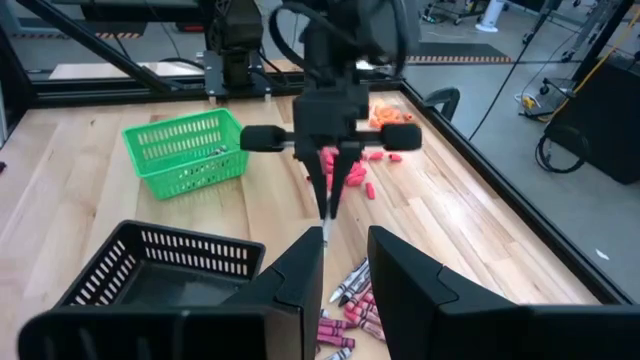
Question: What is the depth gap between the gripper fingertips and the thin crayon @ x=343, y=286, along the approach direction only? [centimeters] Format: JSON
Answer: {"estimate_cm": 20.2}

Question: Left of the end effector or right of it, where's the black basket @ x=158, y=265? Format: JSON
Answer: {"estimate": "left"}

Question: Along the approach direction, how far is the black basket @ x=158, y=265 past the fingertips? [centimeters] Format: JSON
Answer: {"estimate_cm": 20.7}

